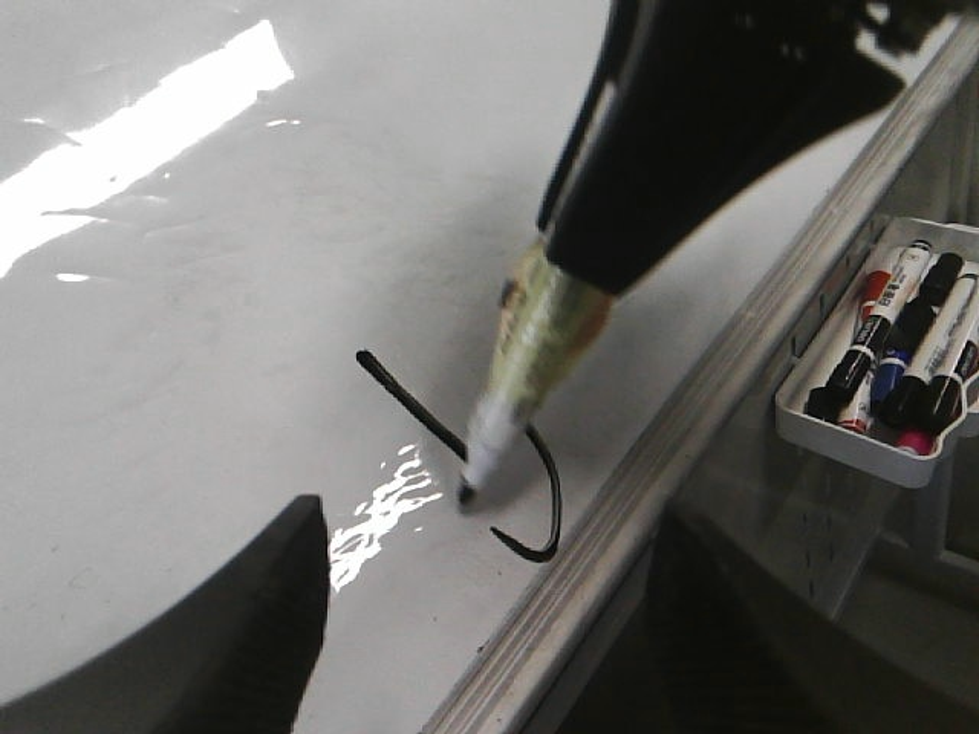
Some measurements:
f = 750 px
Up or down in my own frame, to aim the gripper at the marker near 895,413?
Down.
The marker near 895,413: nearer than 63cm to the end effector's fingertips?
Yes.
